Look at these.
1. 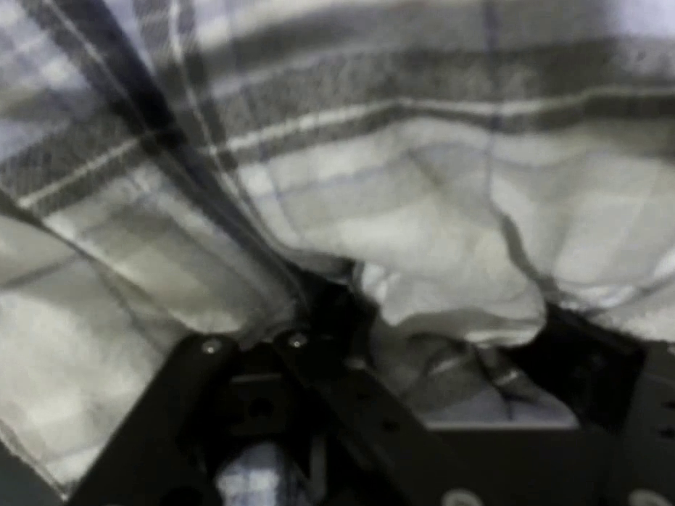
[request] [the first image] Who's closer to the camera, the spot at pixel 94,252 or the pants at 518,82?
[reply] the pants at 518,82
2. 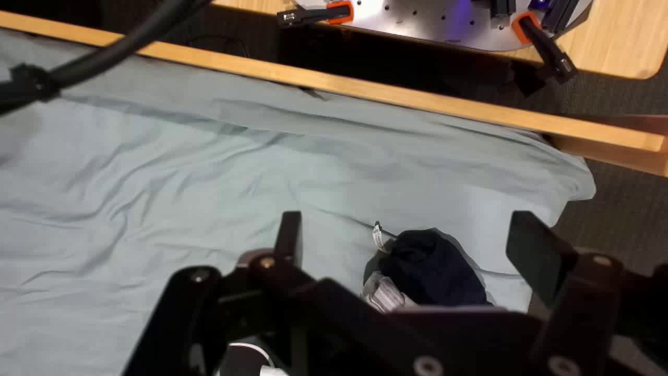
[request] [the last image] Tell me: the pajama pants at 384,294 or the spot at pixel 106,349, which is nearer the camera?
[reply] the pajama pants at 384,294
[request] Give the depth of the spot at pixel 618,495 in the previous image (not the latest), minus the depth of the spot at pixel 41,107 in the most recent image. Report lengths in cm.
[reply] -60.4 cm
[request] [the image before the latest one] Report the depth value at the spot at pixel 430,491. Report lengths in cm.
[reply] 7.1 cm
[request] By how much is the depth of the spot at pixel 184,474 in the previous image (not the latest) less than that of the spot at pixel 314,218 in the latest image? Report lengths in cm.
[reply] 56.9 cm
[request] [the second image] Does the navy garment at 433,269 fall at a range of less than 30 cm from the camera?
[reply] no
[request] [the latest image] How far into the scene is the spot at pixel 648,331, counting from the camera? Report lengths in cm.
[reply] 11.4 cm
